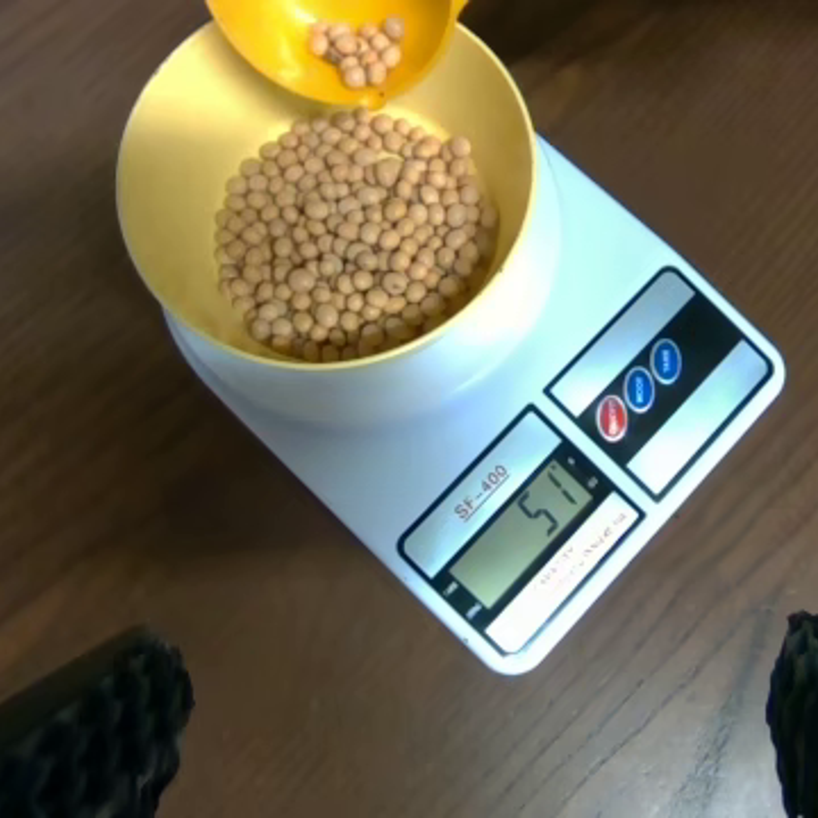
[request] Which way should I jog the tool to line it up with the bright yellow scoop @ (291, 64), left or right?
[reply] left
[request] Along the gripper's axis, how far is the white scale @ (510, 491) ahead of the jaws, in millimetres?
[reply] around 142 millimetres
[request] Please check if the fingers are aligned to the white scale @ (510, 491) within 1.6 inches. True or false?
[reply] false
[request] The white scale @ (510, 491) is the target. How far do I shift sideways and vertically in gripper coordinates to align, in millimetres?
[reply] right 9 millimetres and down 63 millimetres
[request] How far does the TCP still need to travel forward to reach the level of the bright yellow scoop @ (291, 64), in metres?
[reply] around 0.184 metres
